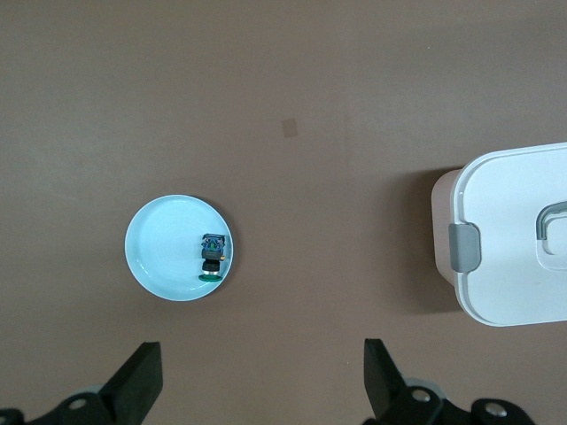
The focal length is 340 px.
Find the distance between the white box at pixel <510, 235> and the camera. Answer in a sentence.
=> That's 44.2 cm.
Find the distance between the light blue plate at pixel <164, 251> and the camera. Answer in a sentence.
=> That's 59.9 cm.
Find the distance between the point at <326, 374> and the camera. Answer in a sentence.
=> That's 62.5 cm.
Find the distance between the point at <2, 288> and the camera. Answer in a sentence.
=> That's 60.8 cm.
Find the distance between the point at <97, 397> and the camera. Answer in a sentence.
=> That's 10.8 cm.
Find the distance between the point at <143, 314> and the camera. Answer in a sentence.
=> That's 61.4 cm.
